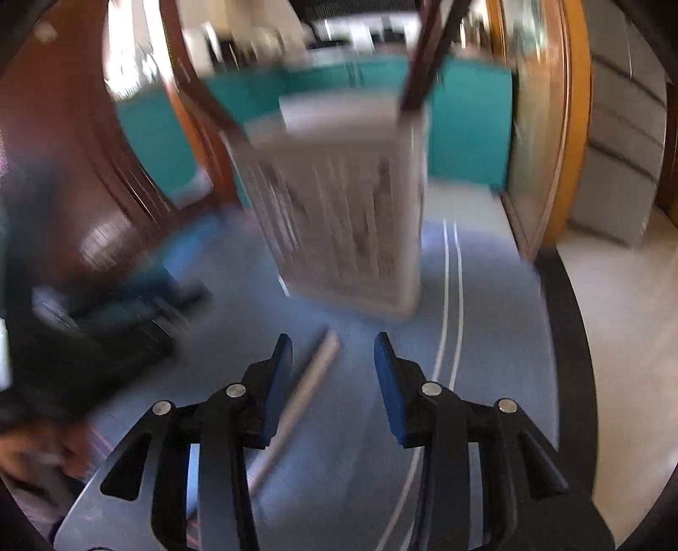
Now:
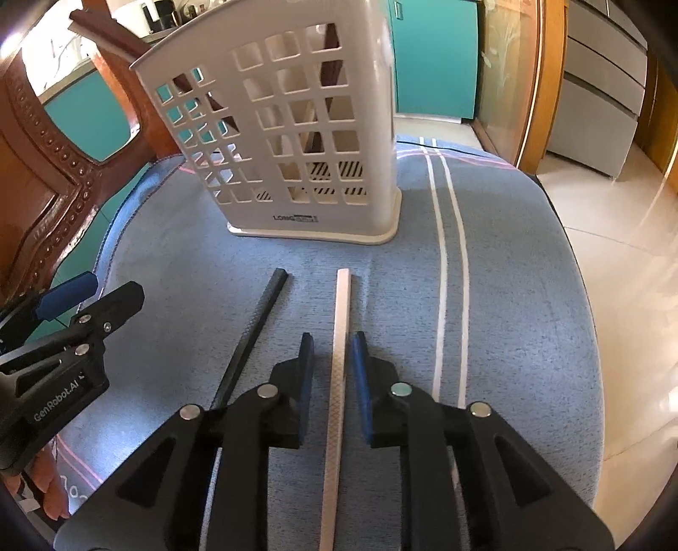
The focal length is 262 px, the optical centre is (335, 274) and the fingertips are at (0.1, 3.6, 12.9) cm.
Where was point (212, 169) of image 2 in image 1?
[278, 236]
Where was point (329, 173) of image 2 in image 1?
[369, 259]
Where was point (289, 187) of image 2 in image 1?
[338, 263]
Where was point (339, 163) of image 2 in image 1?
[377, 256]
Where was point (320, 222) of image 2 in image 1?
[357, 295]
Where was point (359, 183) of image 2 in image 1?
[390, 268]
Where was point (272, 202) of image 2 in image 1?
[322, 271]
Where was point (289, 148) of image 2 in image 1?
[342, 237]
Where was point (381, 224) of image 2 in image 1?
[403, 307]
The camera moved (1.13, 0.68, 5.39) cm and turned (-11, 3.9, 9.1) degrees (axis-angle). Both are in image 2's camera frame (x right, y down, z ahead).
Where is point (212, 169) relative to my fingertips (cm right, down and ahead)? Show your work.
Match in image 1: (278, 236)
Lens distortion: too large to triangulate
Estimated depth ≈ 14.1 cm
Right of the camera ≈ -7.7 cm
Down from the camera ≈ -6.6 cm
Offset = (right, down, depth) - fingertips = (-7.7, -6.6, 14.1) - (0.1, 3.6, 12.9) = (-7.8, -10.2, 1.2) cm
Between the fingers? no
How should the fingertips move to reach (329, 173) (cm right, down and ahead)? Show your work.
Match in image 1: (369, 259)
Lens distortion: too large to triangulate
Estimated depth ≈ 13.1 cm
Right of the camera ≈ -0.3 cm
Down from the camera ≈ -5.3 cm
Offset = (right, down, depth) - fingertips = (-0.3, -5.3, 13.1) - (0.1, 3.6, 12.9) = (-0.4, -8.9, 0.2) cm
Between the fingers? no
